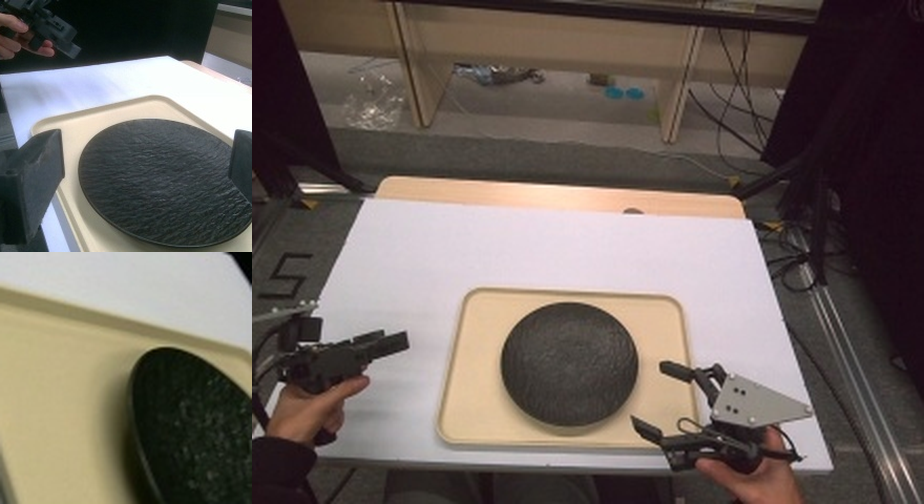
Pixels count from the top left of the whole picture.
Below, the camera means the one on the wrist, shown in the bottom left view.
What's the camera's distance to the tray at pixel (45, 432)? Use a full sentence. The image puts the tray at pixel (45, 432) at a depth of 252 mm.
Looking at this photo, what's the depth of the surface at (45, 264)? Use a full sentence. From the viewpoint of this photo, the surface at (45, 264) is 364 mm away.
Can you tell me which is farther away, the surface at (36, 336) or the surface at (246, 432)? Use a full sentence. Between the surface at (36, 336) and the surface at (246, 432), the more distant from the lens is the surface at (246, 432).
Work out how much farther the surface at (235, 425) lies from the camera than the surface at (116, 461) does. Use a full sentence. Taking the surface at (116, 461) as the reference, the surface at (235, 425) is farther away by 102 mm.
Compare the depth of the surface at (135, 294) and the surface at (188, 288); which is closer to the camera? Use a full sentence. Of the two, the surface at (135, 294) and the surface at (188, 288), the one nearest the camera is the surface at (135, 294).
